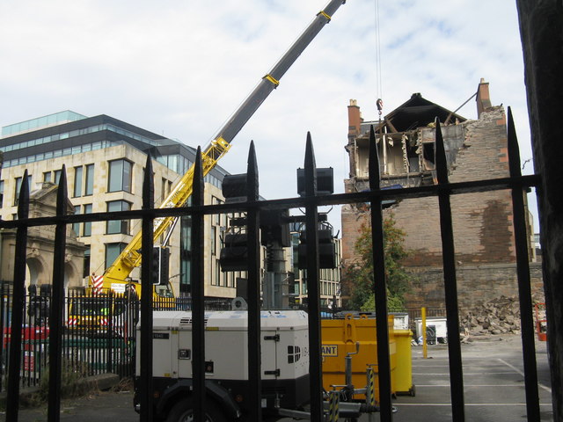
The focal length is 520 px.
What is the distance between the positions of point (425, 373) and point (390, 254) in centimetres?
1427

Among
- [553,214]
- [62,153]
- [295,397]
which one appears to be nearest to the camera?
[553,214]

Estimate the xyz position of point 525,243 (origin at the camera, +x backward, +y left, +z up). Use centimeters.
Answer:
(-221, -104, -14)

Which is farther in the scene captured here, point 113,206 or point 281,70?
point 113,206

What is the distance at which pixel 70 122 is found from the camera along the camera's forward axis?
59375 mm

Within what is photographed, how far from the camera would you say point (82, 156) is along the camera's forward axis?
4650cm

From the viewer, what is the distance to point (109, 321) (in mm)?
12438

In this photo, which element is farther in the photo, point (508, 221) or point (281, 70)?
point (508, 221)

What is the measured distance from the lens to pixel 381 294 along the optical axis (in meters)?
2.34

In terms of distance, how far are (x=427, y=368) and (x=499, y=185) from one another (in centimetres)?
1489

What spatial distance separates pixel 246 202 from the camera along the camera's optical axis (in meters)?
2.57

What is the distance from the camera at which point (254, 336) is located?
2.51m

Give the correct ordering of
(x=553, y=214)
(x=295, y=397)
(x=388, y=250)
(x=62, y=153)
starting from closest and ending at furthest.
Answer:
(x=553, y=214), (x=295, y=397), (x=388, y=250), (x=62, y=153)

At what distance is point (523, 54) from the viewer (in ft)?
7.82

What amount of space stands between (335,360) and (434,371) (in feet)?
20.8

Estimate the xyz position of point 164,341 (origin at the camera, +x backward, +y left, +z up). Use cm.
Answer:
(-758, 172, -191)

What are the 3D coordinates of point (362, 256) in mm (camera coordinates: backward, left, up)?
(-29516, -4640, -2583)

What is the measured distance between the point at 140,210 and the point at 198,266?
0.47 metres

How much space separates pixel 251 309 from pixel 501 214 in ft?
101

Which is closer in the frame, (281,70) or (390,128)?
(281,70)

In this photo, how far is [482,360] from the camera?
17406mm

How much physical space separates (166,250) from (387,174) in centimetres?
2278

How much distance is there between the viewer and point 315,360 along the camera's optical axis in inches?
94.7
